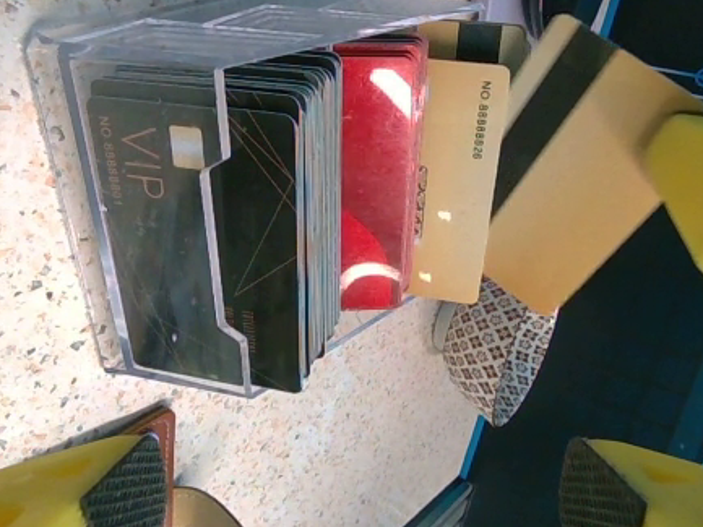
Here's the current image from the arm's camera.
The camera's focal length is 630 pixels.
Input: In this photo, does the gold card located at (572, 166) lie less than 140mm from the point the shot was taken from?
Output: No
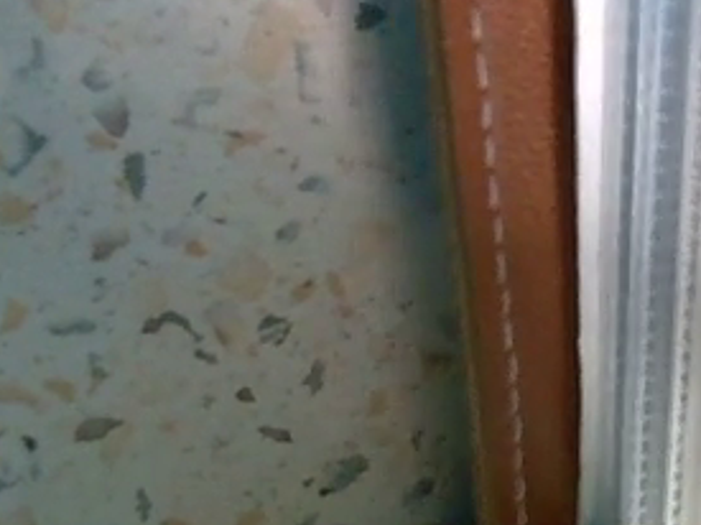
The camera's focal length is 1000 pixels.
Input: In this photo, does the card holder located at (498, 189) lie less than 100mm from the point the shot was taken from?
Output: Yes
